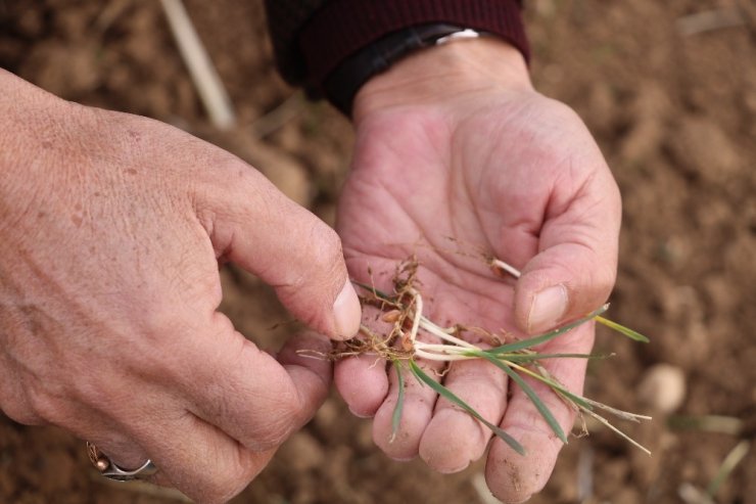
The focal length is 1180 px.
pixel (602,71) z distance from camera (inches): 26
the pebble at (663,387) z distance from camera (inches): 22
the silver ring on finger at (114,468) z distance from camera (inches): 16
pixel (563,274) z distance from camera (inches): 16
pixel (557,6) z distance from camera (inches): 27
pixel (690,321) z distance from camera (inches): 23
